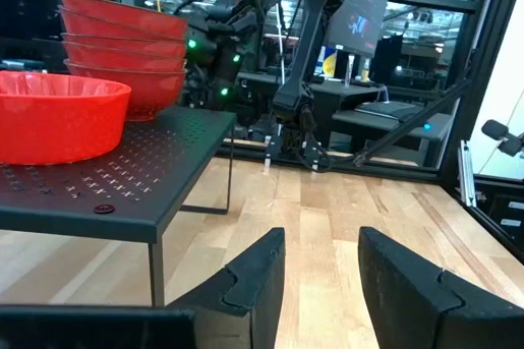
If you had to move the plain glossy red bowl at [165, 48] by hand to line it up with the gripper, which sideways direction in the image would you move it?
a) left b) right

b) right

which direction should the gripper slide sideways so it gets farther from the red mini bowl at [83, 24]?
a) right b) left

a) right

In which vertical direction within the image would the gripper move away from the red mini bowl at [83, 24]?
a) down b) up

a) down

